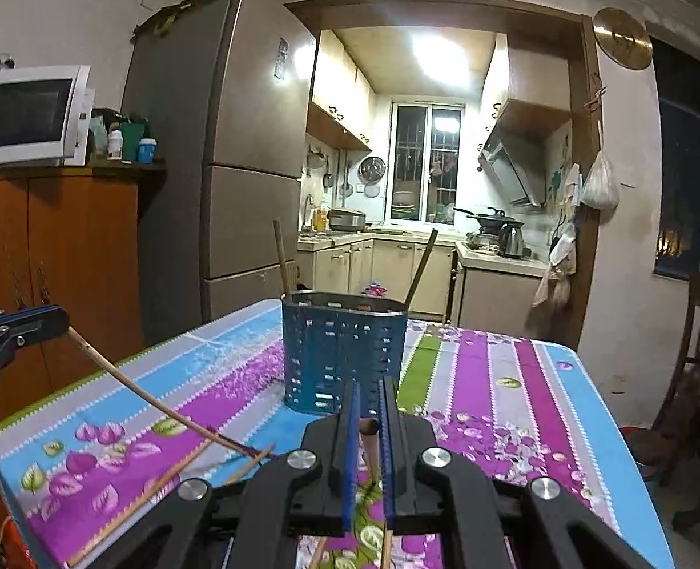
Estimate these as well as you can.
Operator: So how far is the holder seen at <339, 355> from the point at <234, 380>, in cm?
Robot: 19.3 cm
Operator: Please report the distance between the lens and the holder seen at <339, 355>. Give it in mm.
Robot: 396 mm
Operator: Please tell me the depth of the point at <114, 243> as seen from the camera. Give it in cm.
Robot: 88.7 cm
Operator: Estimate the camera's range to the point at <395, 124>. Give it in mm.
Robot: 3527 mm
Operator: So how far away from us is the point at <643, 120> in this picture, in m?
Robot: 1.062 m
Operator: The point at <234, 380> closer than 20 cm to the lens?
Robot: No
